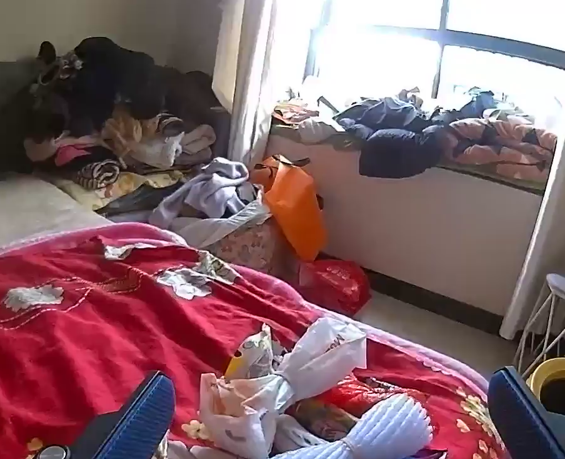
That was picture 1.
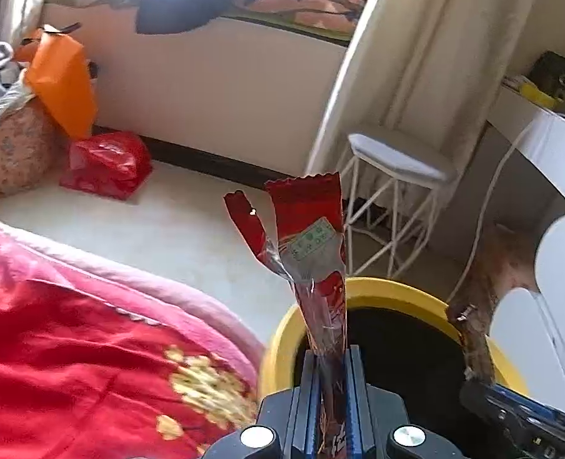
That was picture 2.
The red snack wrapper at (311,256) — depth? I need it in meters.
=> 0.11
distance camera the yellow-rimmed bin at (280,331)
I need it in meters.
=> 0.27
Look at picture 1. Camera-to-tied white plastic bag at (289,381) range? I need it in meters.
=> 0.32
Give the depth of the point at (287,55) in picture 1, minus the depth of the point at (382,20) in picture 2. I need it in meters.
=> 1.09
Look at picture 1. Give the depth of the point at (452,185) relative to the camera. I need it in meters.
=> 1.51
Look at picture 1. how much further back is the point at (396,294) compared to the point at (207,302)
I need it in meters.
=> 1.22
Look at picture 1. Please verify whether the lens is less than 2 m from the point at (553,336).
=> yep
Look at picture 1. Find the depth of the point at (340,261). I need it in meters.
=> 1.80
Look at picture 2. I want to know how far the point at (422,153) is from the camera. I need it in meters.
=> 1.11
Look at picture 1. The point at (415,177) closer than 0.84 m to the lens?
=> nope
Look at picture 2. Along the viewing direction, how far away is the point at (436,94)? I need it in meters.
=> 1.17
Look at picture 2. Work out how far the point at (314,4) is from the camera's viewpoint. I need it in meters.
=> 1.18
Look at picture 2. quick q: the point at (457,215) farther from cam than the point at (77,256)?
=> yep
